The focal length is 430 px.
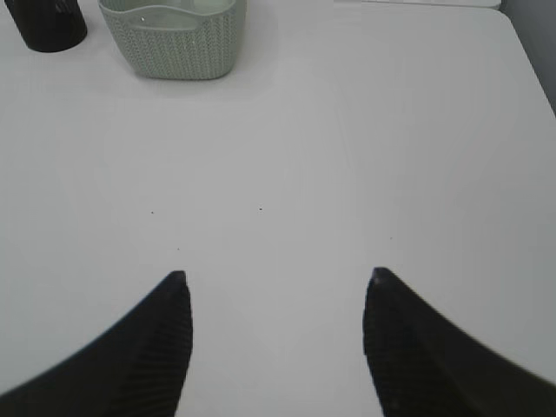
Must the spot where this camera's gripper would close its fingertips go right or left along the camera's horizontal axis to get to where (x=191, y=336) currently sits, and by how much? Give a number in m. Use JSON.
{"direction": "left", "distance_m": 0.023}

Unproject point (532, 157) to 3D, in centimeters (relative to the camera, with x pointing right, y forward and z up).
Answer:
(26.5, 45.0, 3.6)

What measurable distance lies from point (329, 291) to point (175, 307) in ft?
0.887

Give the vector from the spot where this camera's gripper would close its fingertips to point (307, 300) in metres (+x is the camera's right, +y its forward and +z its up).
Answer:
(0.024, 0.229, -0.063)

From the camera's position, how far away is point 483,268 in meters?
0.370

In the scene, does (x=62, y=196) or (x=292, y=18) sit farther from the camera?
(x=292, y=18)

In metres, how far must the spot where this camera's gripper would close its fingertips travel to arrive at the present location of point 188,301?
0.025

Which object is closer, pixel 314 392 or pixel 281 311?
pixel 314 392

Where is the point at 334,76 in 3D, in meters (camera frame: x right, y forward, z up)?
(0.067, 0.525, 0.142)

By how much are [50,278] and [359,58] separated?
42.5cm

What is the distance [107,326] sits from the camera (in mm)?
337

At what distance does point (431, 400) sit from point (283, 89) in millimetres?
463

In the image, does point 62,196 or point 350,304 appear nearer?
point 350,304

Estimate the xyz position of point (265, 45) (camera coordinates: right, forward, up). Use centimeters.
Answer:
(-1.9, 56.3, 19.3)

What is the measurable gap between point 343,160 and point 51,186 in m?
0.290

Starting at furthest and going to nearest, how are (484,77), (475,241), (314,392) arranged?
(484,77) → (475,241) → (314,392)

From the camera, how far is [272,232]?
389 mm

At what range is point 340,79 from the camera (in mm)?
522

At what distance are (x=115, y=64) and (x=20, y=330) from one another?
33.2 cm

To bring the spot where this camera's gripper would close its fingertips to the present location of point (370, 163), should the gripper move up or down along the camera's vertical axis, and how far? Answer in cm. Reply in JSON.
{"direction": "up", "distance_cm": 5.5}

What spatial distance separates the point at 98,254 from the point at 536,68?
0.631 m

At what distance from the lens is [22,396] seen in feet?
0.210

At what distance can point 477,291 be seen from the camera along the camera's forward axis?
14.10 inches

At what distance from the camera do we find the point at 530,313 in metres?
0.348

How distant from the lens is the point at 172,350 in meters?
0.098

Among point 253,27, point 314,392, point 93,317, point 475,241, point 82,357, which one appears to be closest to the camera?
point 82,357

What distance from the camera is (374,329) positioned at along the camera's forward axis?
0.108 metres
